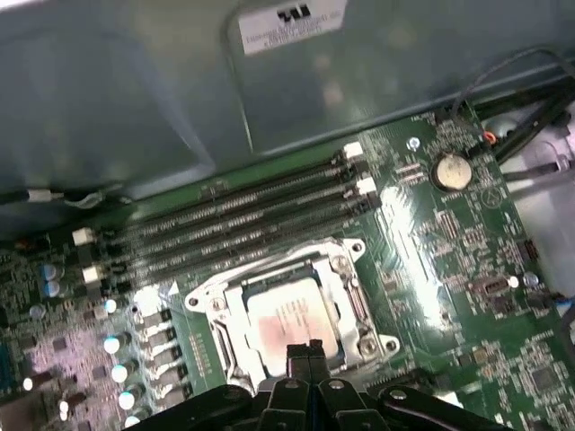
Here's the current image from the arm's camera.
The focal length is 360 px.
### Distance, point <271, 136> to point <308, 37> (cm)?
7.5

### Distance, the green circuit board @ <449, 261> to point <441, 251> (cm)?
0.7

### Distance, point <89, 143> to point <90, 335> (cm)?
11.4

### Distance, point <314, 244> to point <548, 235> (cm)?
14.8

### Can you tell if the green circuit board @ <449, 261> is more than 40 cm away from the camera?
No.

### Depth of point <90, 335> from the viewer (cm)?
19.0

